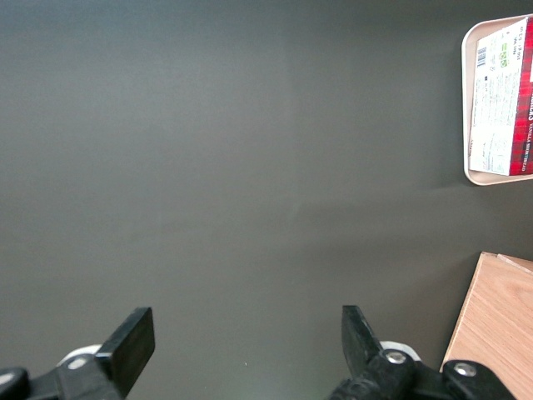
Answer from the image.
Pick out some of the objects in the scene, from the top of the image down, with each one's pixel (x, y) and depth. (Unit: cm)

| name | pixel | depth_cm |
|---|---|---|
| pink plastic tray | [479, 31] | 49.4 |
| red and white box | [501, 135] | 45.0 |
| light wooden box | [494, 329] | 52.2 |

